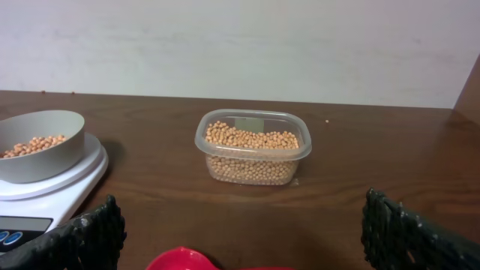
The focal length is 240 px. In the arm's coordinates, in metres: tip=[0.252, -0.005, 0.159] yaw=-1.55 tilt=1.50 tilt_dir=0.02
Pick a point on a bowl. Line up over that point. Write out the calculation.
Bowl: at (28, 168)
Spot straight below the gripper: below the image
Gap right in the image ≈ -0.234 m
Gap up in the image ≈ 0.151 m
Image right, in the arm's axes = (cos(yaw), sin(yaw)) = (cos(-1.55), sin(-1.55)) = (0.021, -1.000)
Image up, in the arm's axes = (-sin(yaw), cos(yaw)) = (1.000, 0.021)
Move = gap right × image right + gap up × image up = -0.234 × (0.021, -1.000) + 0.151 × (1.000, 0.021) = (0.146, 0.237) m
New position = tip + move = (0.252, -0.005) + (0.146, 0.237) = (0.398, 0.232) m
Distance to move = √(0.146² + 0.237²) = 0.278 m
Lined up to begin with (within 0.02 m)? 0.278 ≥ 0.02, so no
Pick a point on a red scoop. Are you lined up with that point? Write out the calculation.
Red scoop: at (181, 259)
Spot straight below the gripper: below the image
Gap right in the image ≈ -0.050 m
Gap up in the image ≈ 0.075 m
Image right, in the arm's axes = (cos(yaw), sin(yaw)) = (cos(-1.55), sin(-1.55)) = (0.021, -1.000)
Image up, in the arm's axes = (-sin(yaw), cos(yaw)) = (1.000, 0.021)
Move = gap right × image right + gap up × image up = -0.050 × (0.021, -1.000) + 0.075 × (1.000, 0.021) = (0.074, 0.052) m
New position = tip + move = (0.252, -0.005) + (0.074, 0.052) = (0.326, 0.047) m
Distance to move = √(0.074² + 0.052²) = 0.090 m
Lined up (within 0.02 m)? 0.090 ≥ 0.02, so no
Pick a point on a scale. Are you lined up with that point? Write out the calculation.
Scale: at (40, 203)
Spot straight below the gripper: below the image
Gap right in the image ≈ -0.230 m
Gap up in the image ≈ 0.142 m
Image right, in the arm's axes = (cos(yaw), sin(yaw)) = (cos(-1.55), sin(-1.55)) = (0.021, -1.000)
Image up, in the arm's axes = (-sin(yaw), cos(yaw)) = (1.000, 0.021)
Move = gap right × image right + gap up × image up = -0.230 × (0.021, -1.000) + 0.142 × (1.000, 0.021) = (0.137, 0.233) m
New position = tip + move = (0.252, -0.005) + (0.137, 0.233) = (0.389, 0.228) m
Distance to move = √(0.137² + 0.233²) = 0.270 m
Lined up (within 0.02 m)? 0.270 ≥ 0.02, so no
